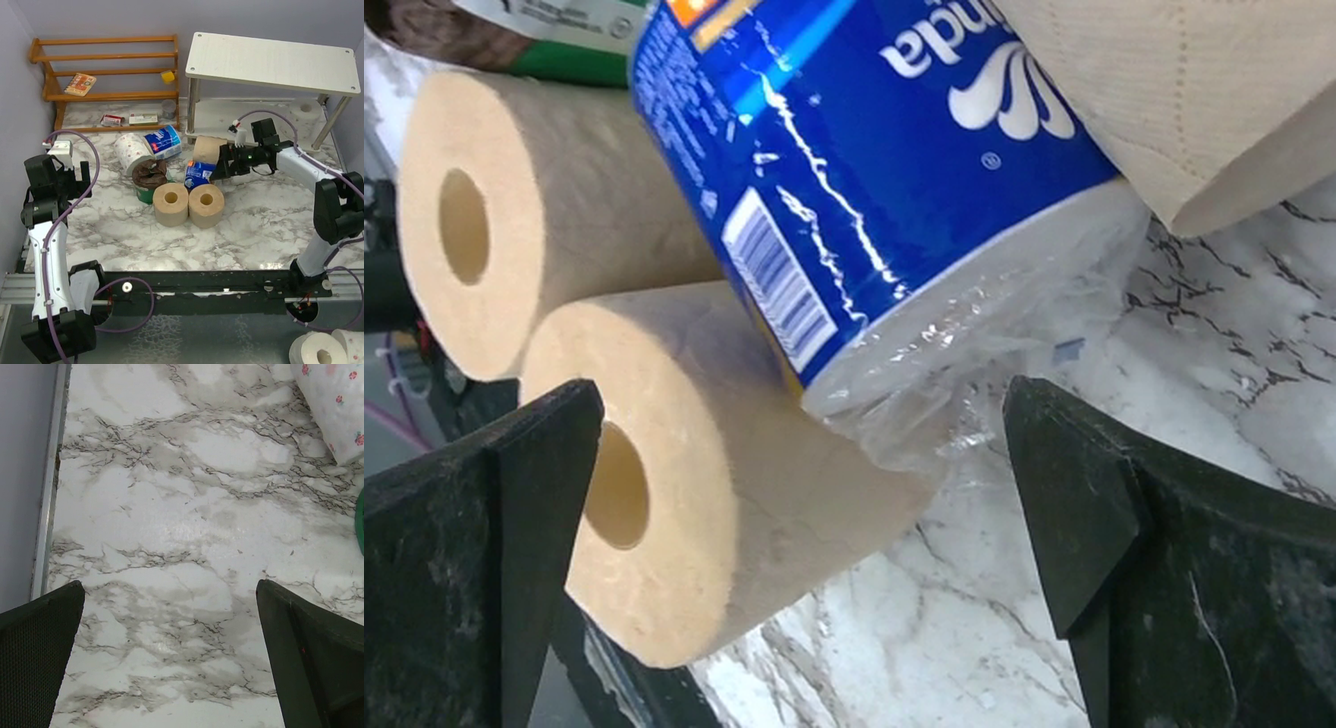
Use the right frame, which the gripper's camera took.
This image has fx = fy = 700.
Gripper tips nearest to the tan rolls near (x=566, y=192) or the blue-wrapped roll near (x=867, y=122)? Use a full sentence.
Comparing distances from the fingertips to the tan rolls near (x=566, y=192) and to the blue-wrapped roll near (x=867, y=122), the shorter one belongs to the blue-wrapped roll.

